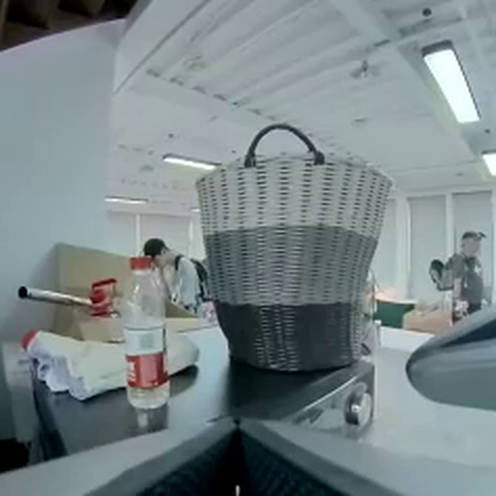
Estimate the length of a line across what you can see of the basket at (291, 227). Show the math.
Physical size: about 34.9 cm
Edge pixels: (205, 234), (368, 263)
Size in pixels = sqrt((368 - 205)^2 + (263 - 234)^2) = 166 px
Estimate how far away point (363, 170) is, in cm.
56.5
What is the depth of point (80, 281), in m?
1.515
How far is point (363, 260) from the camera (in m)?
0.634
